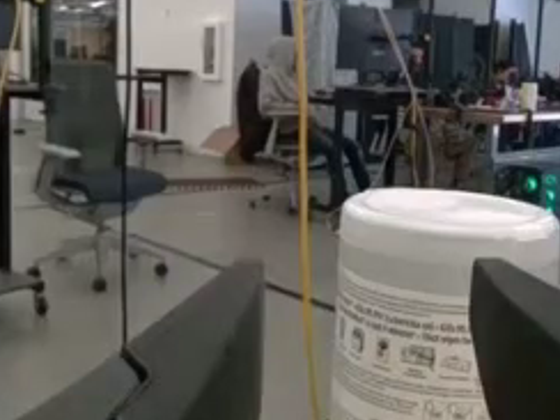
Looking through the camera, the tub at pixel column 432, row 366 is about 0.35 m away.
The point at column 288, row 377 is at a depth of 2.72 m.
The distance of the tub at pixel column 432, row 366 from the point at column 37, row 65 is about 2.99 m.
